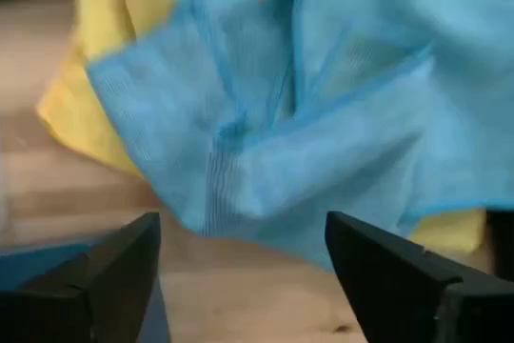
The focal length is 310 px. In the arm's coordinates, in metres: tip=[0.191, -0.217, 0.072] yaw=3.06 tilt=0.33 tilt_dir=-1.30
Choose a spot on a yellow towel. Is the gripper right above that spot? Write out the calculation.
Yellow towel: at (89, 113)
Where the gripper would land: (248, 208)
Offset right in the image ≈ -0.100 m
Offset up in the image ≈ 0.052 m
Image right, in the arm's axes = (cos(yaw), sin(yaw)) = (cos(3.06), sin(3.06)) = (-0.997, 0.082)
Image up, in the arm's axes = (-sin(yaw), cos(yaw)) = (-0.082, -0.997)
Move = offset right × image right + offset up × image up = -0.100 × (-0.997, 0.082) + 0.052 × (-0.082, -0.997) = (0.095, -0.060) m
New position = tip + move = (0.191, -0.217) + (0.095, -0.060) = (0.286, -0.277) m
Distance to move = √(0.095² + (-0.060)²) = 0.112 m
Lined up (within 0.02 m)? 0.112 ≥ 0.02, so no
